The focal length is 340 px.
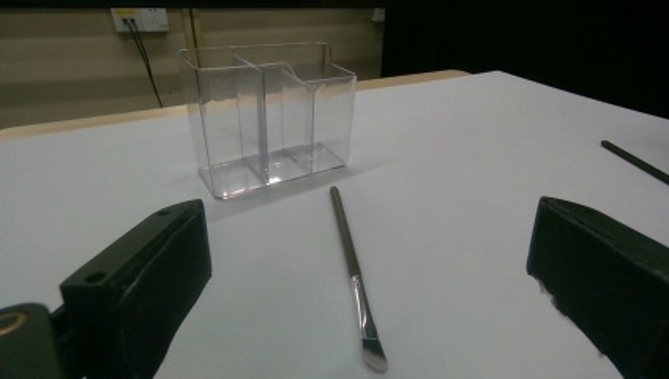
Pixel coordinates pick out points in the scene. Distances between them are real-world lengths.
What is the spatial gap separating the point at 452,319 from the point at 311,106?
0.579 feet

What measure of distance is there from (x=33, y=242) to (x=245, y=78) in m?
0.175

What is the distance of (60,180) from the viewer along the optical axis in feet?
0.922

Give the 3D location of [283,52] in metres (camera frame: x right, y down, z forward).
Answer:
(-0.045, -0.119, 0.297)

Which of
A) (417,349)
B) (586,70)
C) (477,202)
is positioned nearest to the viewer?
(417,349)

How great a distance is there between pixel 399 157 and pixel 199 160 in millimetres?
191

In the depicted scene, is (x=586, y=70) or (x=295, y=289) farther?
(x=586, y=70)

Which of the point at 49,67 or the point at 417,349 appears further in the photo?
the point at 49,67

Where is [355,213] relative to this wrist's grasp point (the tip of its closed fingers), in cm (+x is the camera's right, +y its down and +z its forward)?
(0.6, 1.2, 15.3)

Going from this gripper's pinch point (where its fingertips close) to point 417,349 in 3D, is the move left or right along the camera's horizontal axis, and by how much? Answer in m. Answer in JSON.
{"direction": "right", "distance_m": 0.032}

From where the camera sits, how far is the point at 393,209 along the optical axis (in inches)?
10.82

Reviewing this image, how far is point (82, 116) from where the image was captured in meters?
1.248

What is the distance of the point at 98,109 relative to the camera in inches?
49.98

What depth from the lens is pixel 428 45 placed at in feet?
4.910

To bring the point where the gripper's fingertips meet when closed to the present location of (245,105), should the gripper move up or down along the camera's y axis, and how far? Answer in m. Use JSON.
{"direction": "up", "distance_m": 0.066}

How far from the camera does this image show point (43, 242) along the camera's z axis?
0.728 feet

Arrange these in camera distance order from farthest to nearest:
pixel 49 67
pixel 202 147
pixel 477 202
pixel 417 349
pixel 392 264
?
pixel 49 67 → pixel 477 202 → pixel 202 147 → pixel 392 264 → pixel 417 349

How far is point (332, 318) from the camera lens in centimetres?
18.7

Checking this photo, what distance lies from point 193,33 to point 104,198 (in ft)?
4.248

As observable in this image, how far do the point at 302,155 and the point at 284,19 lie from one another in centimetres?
145.9

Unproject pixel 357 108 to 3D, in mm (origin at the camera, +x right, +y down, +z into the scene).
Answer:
(30, -109, 462)

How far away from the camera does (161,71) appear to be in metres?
1.333

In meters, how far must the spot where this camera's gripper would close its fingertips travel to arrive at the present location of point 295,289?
0.108

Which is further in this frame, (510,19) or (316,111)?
(510,19)

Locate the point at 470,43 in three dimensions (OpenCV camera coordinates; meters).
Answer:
(0.533, -0.574, 1.340)

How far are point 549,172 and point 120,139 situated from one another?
43.4 cm

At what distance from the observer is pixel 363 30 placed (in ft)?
5.920
